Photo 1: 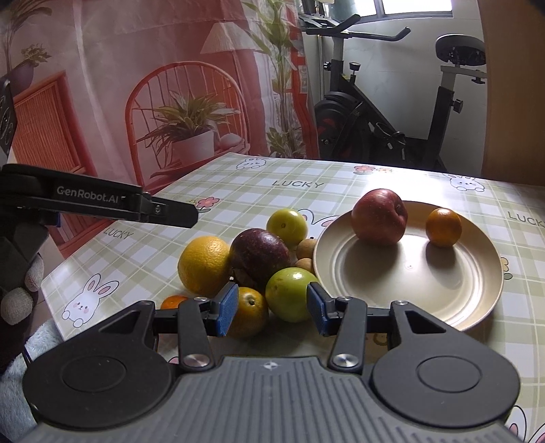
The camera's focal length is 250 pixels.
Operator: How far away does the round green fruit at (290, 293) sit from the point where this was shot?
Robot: The depth of the round green fruit at (290, 293) is 190 mm.
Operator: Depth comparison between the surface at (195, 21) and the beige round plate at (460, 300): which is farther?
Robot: In terms of distance to the camera, between the surface at (195, 21) and the beige round plate at (460, 300) the larger belongs to the surface at (195, 21).
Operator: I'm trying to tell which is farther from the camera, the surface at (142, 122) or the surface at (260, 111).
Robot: Between the surface at (142, 122) and the surface at (260, 111), the more distant from the lens is the surface at (260, 111).
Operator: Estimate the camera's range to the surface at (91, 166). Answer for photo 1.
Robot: The scene depth at the surface at (91, 166) is 565 mm.
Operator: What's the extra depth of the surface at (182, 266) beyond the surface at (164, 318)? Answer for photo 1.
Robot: Relative to the camera, the surface at (182, 266) is deeper than the surface at (164, 318) by 151 mm.
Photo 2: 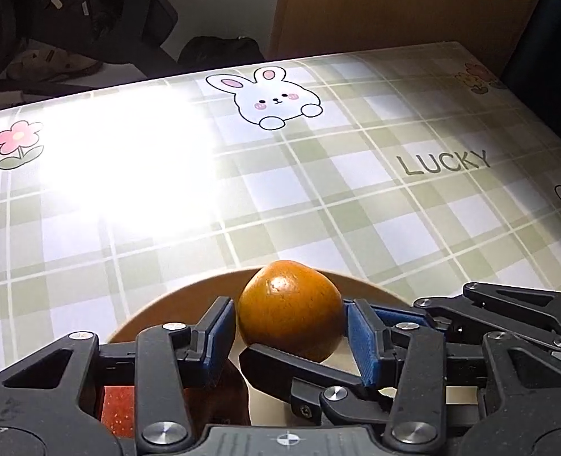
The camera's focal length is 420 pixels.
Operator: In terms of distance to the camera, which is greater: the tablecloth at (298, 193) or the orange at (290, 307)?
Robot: Comparing how far the tablecloth at (298, 193) and the orange at (290, 307) are from the camera, the farther is the tablecloth.
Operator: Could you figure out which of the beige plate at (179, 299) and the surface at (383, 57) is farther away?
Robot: For the beige plate at (179, 299) versus the surface at (383, 57), the deeper object is the surface at (383, 57).
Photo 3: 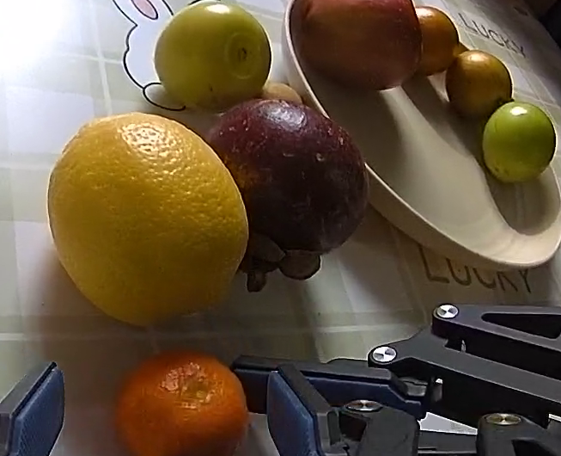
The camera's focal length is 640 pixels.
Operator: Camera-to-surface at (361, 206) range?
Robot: The range from the camera to the surface at (361, 206) is 223 mm.
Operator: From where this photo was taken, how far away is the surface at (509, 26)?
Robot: Looking through the camera, the surface at (509, 26) is about 597 mm away.
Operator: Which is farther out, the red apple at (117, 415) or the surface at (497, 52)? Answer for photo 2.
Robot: Of the red apple at (117, 415) and the surface at (497, 52), the more remote from the camera is the surface at (497, 52).
